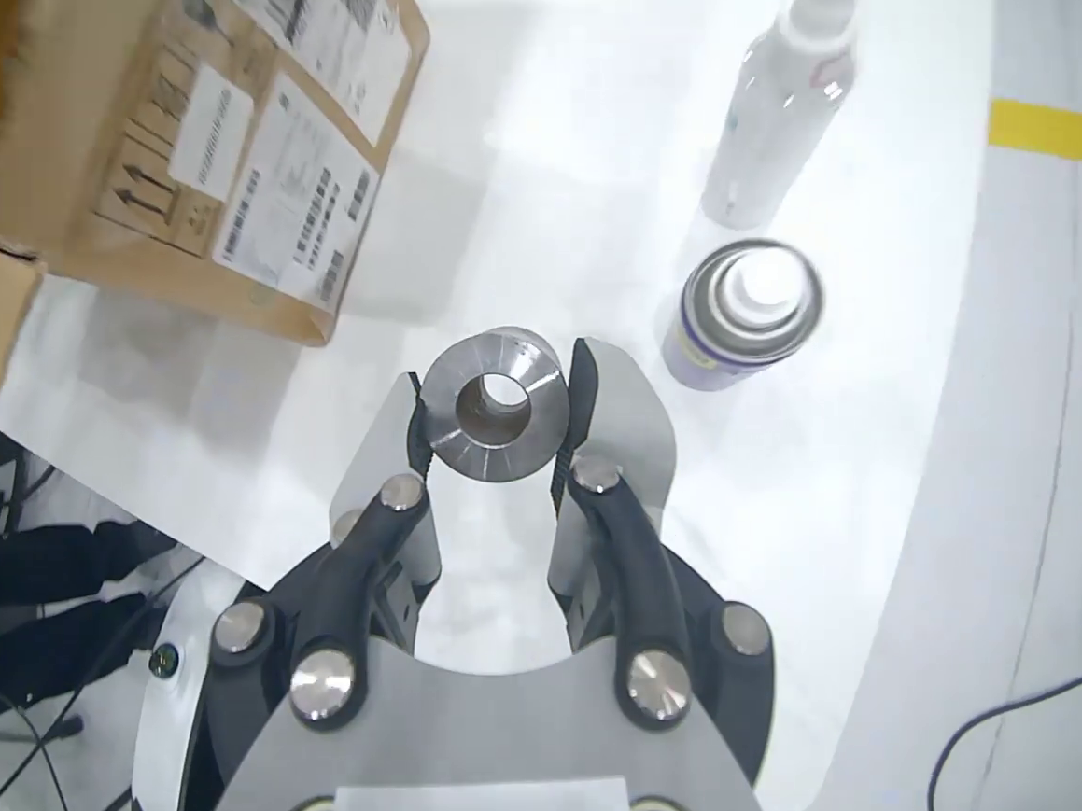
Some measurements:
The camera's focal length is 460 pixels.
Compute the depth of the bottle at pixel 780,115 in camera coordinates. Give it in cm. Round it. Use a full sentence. In this image, the depth of the bottle at pixel 780,115 is roughly 15 centimeters.
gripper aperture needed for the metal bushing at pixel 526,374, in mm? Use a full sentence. The metal bushing at pixel 526,374 is roughly 36 millimeters across.
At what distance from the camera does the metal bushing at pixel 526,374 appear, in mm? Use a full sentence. Relative to the camera, the metal bushing at pixel 526,374 sits at a depth of 112 millimeters.
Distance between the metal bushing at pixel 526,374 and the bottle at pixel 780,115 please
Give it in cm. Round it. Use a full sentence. The segment joining the metal bushing at pixel 526,374 and the bottle at pixel 780,115 has a length of 14 centimeters.
